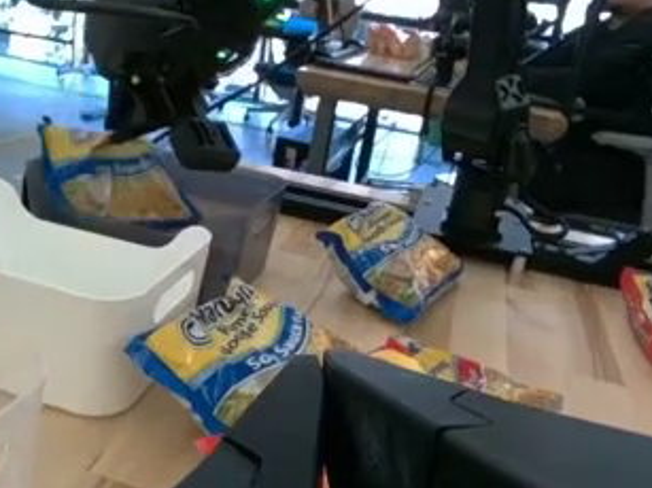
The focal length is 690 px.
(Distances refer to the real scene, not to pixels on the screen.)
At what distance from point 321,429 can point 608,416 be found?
465mm

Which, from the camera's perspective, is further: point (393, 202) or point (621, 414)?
point (393, 202)

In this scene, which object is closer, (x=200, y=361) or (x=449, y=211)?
(x=200, y=361)

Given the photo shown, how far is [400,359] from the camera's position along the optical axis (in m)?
0.373

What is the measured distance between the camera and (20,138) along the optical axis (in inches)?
137.84

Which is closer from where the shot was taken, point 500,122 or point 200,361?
point 200,361

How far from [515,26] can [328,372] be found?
0.643 meters

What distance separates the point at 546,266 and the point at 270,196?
0.339 metres

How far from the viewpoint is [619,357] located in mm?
594

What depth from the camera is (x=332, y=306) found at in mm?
591

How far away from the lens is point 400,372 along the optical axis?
0.311ft

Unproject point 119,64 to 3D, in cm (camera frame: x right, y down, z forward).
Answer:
(-14.2, -12.3, 46.4)

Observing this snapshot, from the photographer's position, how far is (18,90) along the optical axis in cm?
437.6

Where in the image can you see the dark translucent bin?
[230,215]

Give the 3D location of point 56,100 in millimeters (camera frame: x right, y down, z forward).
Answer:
(-1734, -922, 4289)

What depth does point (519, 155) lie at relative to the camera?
0.726m

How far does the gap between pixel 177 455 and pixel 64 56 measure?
4658 millimetres

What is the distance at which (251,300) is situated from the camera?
442 mm
